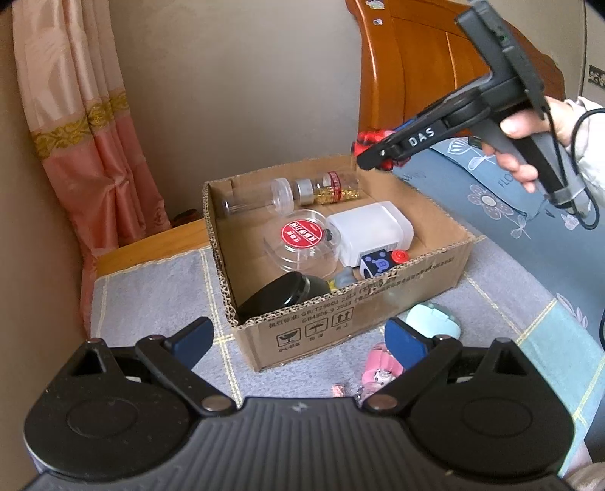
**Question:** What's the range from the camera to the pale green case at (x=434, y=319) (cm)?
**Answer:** 24.9 cm.

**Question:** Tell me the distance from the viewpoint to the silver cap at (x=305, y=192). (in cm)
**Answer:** 39.2 cm.

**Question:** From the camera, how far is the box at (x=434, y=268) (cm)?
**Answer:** 24.7 cm.

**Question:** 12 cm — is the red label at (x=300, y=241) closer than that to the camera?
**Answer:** No.

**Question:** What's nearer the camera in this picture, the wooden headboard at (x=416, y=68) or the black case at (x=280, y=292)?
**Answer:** The black case.

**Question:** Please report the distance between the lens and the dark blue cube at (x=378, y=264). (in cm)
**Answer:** 28.0 cm.

